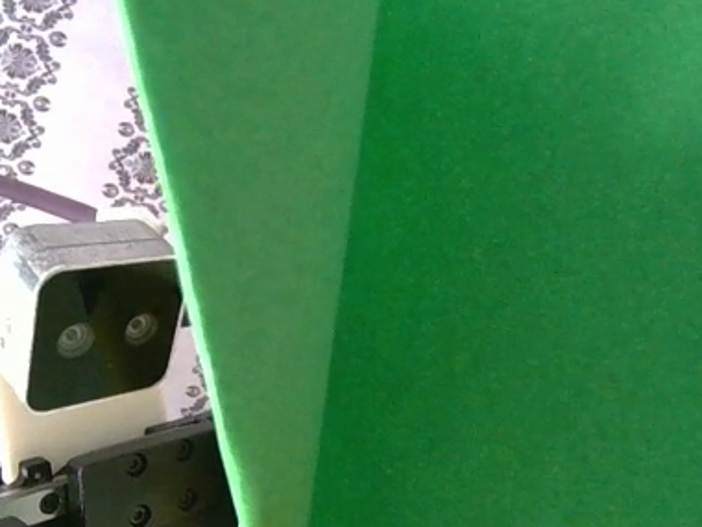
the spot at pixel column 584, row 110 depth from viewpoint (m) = 0.104
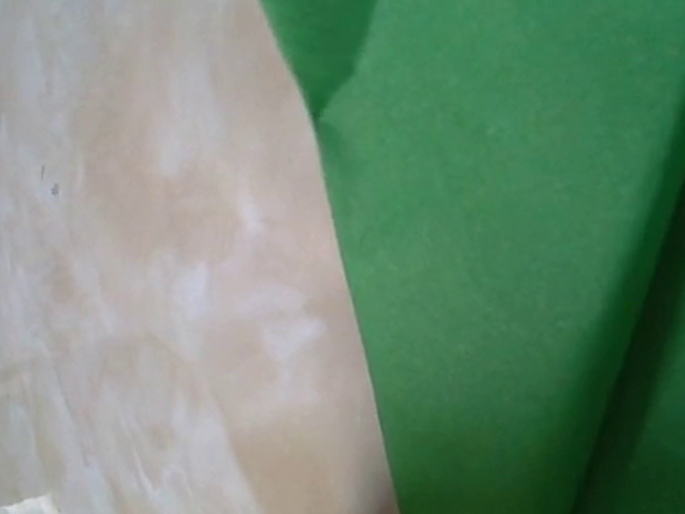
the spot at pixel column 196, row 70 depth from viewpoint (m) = 0.121
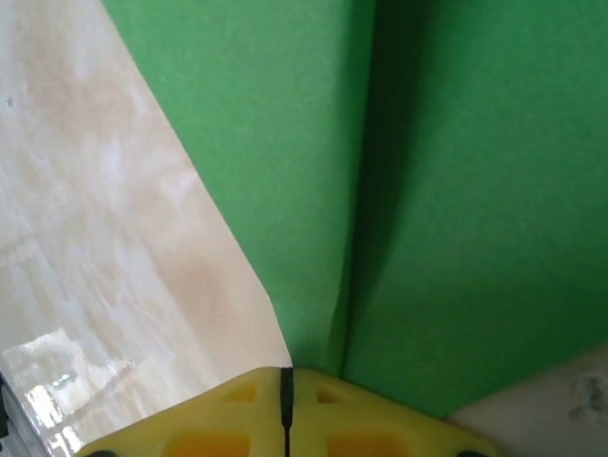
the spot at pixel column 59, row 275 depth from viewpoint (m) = 0.177
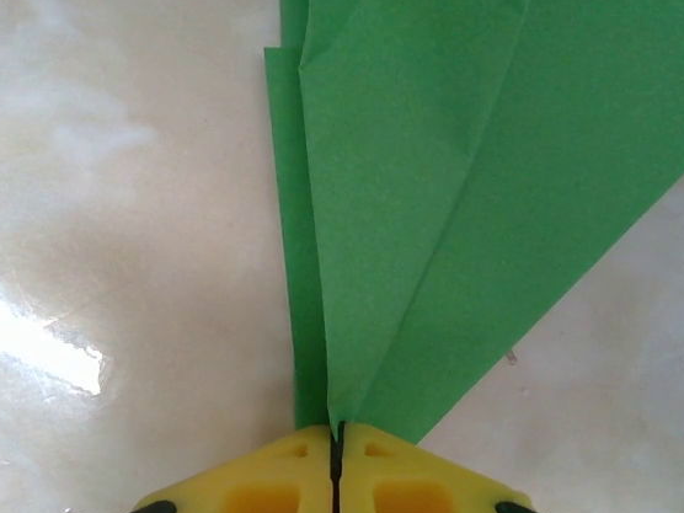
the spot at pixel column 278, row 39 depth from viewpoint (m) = 0.082
